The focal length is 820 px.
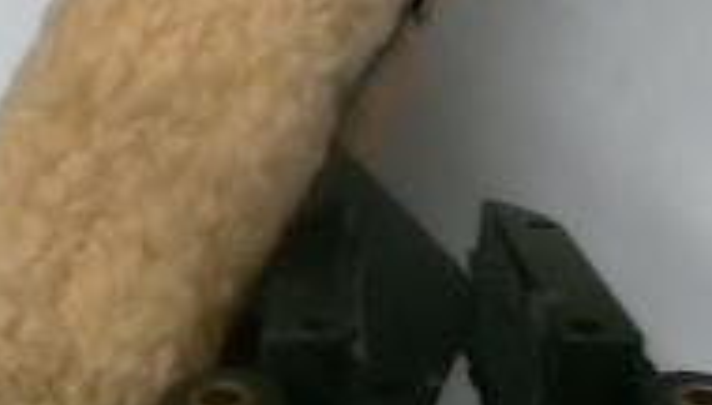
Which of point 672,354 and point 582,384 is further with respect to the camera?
point 672,354

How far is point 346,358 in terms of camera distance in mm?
75

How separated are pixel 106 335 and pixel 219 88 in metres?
0.030

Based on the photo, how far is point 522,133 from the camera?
0.212m

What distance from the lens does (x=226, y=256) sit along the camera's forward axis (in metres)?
0.089

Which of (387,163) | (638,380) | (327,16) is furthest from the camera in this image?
(387,163)

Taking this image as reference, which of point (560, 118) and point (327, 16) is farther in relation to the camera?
point (560, 118)

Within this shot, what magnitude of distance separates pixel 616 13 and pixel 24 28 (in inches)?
6.71

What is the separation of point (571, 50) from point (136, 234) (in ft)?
0.541

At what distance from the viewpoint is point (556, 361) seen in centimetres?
7.5

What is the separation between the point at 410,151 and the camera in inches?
8.31

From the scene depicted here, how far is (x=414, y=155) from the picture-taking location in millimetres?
210

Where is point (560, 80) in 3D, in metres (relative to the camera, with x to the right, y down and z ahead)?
(0.054, -0.032, 0.219)

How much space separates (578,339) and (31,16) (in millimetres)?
216

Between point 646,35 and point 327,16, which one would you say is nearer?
point 327,16

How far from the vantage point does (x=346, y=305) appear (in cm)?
8.1

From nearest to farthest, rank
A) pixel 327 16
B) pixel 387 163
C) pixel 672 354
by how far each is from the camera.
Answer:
pixel 327 16 < pixel 672 354 < pixel 387 163

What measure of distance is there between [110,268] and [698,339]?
0.469 ft

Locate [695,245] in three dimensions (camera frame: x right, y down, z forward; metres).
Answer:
(0.080, 0.010, 0.194)

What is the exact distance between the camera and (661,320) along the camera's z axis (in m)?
0.185

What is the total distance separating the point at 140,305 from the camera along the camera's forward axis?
3.36 inches

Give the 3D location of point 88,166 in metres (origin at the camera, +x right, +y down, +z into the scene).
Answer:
(-0.030, -0.004, 0.090)
